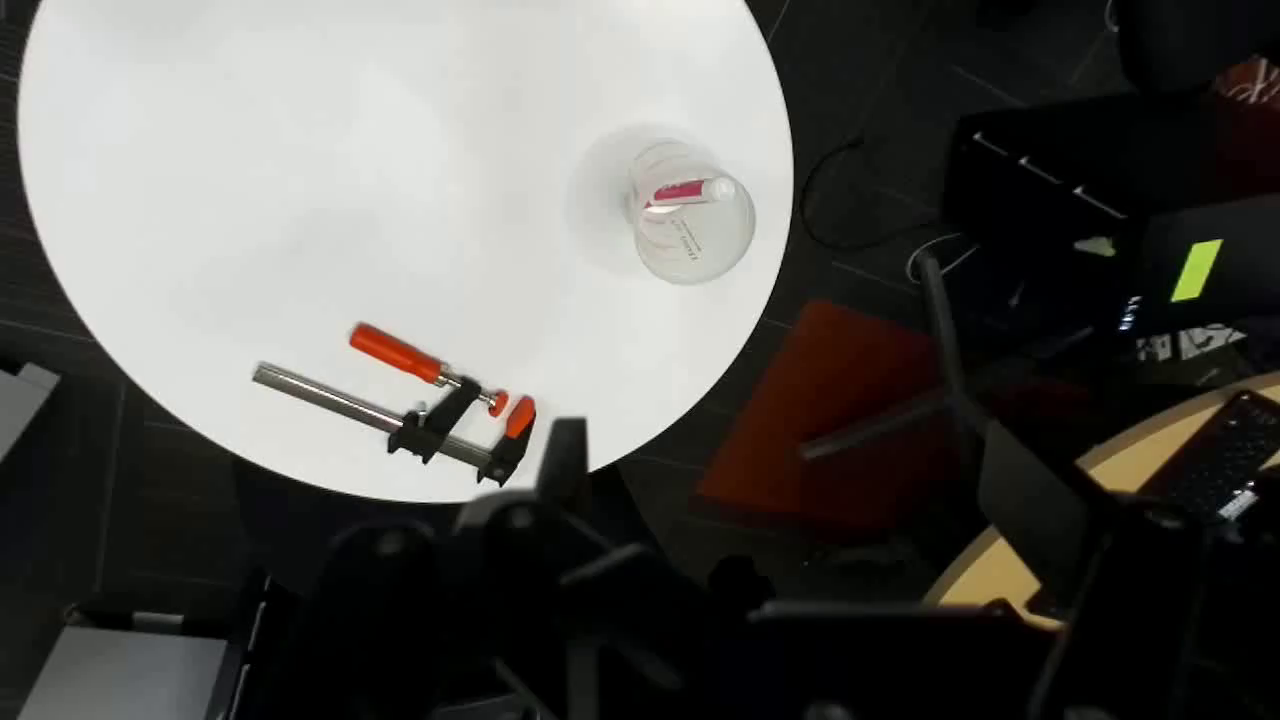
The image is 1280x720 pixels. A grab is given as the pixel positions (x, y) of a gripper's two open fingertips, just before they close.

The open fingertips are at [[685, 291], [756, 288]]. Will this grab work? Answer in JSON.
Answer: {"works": false, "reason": "misses"}

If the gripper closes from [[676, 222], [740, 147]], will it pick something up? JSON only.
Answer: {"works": true}

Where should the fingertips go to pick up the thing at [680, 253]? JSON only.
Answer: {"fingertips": [[703, 148], [759, 228]]}

